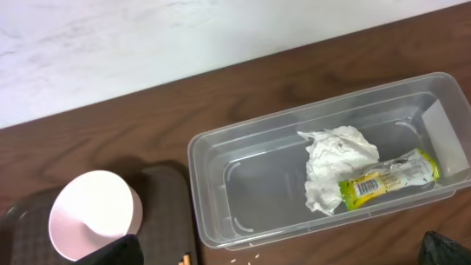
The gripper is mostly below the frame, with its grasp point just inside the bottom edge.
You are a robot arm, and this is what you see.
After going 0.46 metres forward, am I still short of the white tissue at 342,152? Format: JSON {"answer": false}
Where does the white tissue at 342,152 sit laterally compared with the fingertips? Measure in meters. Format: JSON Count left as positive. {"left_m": -0.088}
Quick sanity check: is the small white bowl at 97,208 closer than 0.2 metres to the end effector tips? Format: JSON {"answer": false}
